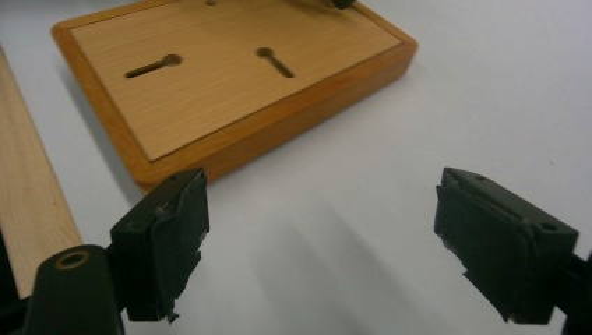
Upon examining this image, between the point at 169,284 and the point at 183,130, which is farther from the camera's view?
the point at 183,130

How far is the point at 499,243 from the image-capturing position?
6.9 centimetres

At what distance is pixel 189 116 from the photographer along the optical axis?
0.449ft

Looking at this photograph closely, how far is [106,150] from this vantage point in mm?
152

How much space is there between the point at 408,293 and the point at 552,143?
13.0 centimetres

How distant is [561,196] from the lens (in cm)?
15.3

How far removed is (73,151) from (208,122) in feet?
0.241

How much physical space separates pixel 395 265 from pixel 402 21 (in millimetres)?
188

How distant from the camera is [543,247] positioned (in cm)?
6.1

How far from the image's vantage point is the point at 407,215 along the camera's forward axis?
0.142 metres

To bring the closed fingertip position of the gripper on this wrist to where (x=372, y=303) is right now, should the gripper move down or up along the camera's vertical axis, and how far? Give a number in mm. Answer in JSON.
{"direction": "down", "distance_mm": 48}

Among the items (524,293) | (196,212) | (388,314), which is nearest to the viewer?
(524,293)

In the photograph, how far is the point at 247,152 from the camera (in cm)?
14.4

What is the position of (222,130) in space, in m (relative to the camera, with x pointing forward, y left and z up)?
(0.135, 0.032, 0.016)

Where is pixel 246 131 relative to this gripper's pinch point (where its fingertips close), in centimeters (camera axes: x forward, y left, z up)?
(2.3, 3.1, 2.2)

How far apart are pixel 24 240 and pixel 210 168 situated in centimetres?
8.1

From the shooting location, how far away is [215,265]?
0.124 m

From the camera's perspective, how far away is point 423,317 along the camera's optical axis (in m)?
0.119

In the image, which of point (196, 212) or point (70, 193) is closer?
point (196, 212)

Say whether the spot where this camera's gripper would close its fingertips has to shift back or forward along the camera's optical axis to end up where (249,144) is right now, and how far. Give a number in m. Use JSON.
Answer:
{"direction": "forward", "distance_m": 0.028}

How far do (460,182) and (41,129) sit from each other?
191 mm

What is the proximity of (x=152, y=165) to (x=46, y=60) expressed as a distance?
12.6 cm

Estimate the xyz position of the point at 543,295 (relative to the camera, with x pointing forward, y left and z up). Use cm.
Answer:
(6.4, -5.3, -2.7)

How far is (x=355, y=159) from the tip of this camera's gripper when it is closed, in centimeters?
5.0

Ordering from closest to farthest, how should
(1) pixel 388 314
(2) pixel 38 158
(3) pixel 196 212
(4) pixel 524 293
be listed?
(4) pixel 524 293
(3) pixel 196 212
(1) pixel 388 314
(2) pixel 38 158

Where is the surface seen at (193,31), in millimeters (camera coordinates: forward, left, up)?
(169, 57, 76)

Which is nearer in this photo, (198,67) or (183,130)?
(183,130)
